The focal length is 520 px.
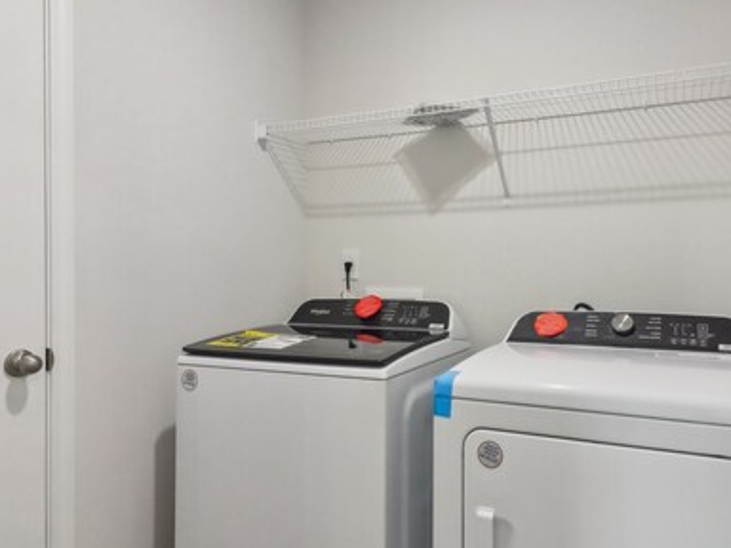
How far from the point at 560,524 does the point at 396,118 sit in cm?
157

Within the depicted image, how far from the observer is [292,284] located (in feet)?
7.91

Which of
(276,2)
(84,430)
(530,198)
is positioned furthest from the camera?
(276,2)

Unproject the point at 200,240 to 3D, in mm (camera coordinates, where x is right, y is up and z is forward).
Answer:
(-574, 116, 1972)

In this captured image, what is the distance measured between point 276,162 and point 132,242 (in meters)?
0.79

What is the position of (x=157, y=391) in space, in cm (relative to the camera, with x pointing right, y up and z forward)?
(-67, -39, 181)

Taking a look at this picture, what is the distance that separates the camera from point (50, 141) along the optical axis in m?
1.54

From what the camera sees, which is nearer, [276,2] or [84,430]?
[84,430]

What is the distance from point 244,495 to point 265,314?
0.87m

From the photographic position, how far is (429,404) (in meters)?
1.56

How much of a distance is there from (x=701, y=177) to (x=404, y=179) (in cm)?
114

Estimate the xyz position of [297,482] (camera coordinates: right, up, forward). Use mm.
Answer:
(-175, -575, 1437)

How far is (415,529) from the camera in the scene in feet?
4.73

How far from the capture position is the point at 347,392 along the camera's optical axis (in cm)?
138

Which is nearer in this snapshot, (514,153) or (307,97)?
(514,153)

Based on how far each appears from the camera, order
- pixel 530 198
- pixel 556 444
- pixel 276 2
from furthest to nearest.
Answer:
pixel 276 2, pixel 530 198, pixel 556 444

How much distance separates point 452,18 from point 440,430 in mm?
1713

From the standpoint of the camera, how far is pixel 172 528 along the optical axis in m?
1.85

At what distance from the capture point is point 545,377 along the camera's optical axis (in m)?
1.16

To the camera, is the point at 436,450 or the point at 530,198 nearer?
the point at 436,450

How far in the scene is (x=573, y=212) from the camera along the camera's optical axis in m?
1.88

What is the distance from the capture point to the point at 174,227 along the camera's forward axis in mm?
1876

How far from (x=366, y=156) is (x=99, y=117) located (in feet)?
3.39
